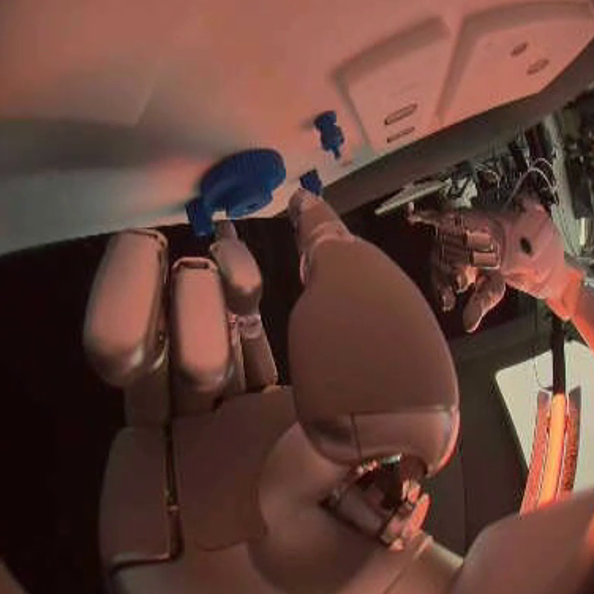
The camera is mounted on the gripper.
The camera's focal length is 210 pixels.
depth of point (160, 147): 7 cm
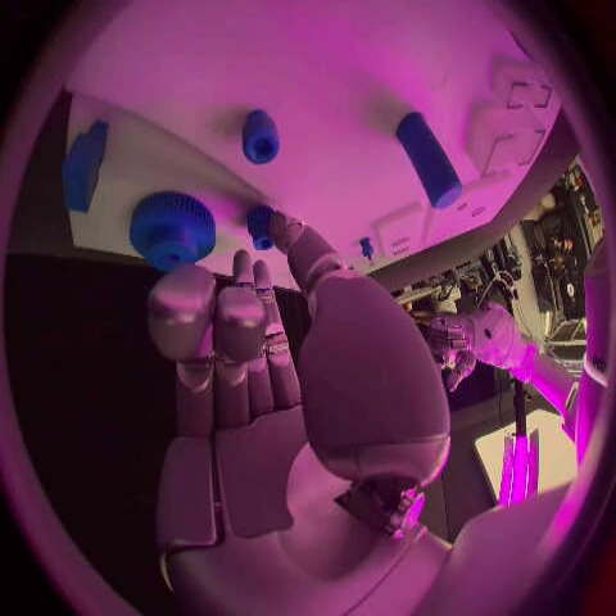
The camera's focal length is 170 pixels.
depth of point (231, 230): 12 cm
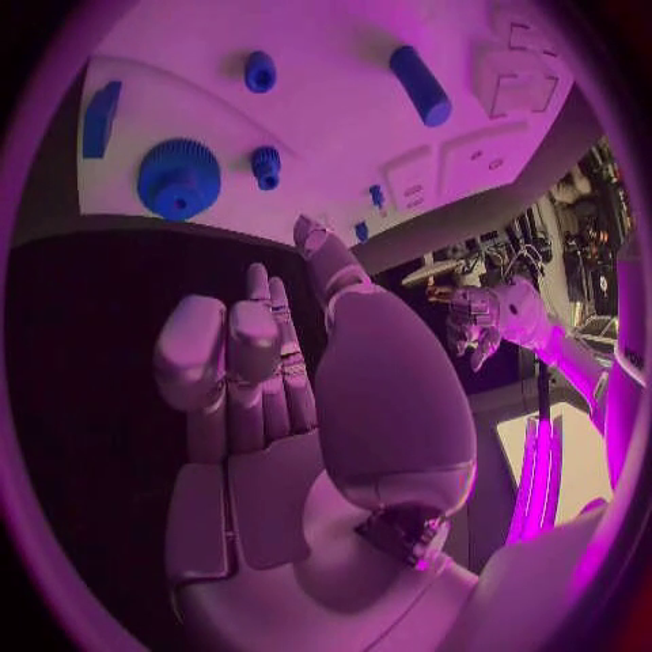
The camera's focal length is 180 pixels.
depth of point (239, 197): 14 cm
